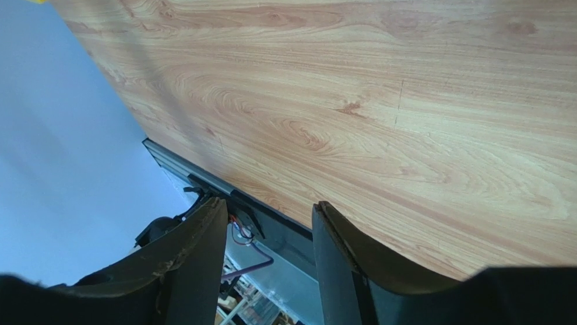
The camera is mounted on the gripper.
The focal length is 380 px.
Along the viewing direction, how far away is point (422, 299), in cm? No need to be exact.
I'd estimate 5 centimetres.
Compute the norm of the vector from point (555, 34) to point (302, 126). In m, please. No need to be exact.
~0.18 metres
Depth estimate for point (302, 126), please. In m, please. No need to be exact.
The camera is 0.30 metres from point (302, 126).
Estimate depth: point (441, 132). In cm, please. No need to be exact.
Looks like 20 centimetres.
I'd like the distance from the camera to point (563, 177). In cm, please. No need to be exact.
Somewhere near 17 centimetres.
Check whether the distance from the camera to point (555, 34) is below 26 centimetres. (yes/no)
yes
